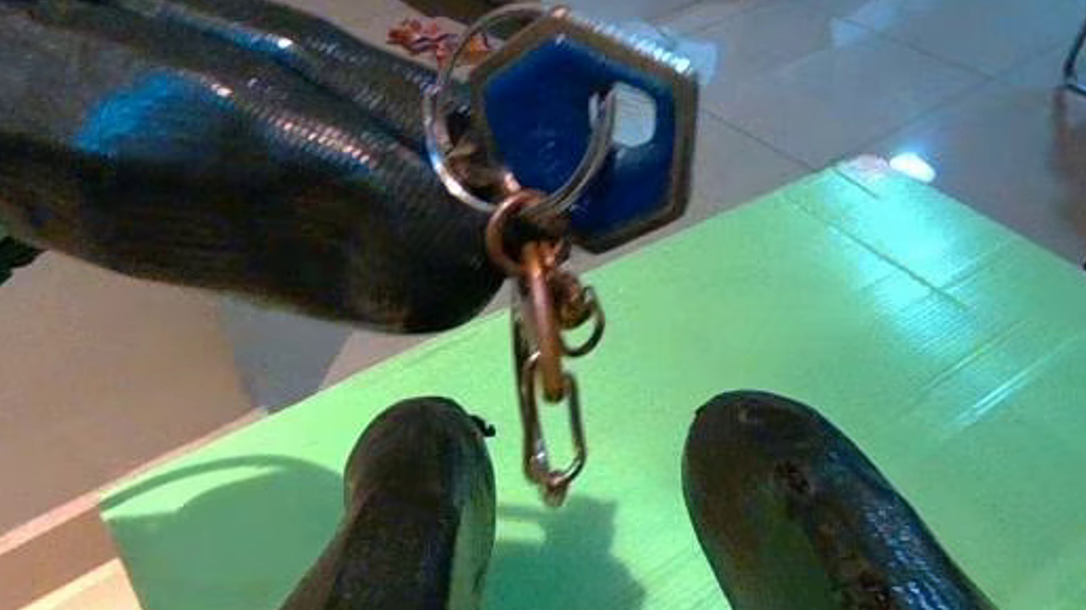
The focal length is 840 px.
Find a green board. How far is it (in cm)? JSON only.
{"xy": [1036, 408], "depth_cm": 36.4}
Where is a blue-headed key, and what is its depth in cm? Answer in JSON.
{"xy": [540, 87], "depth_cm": 8.1}
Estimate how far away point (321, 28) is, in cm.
9.5
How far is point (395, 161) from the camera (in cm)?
8.6
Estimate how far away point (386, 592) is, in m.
0.07
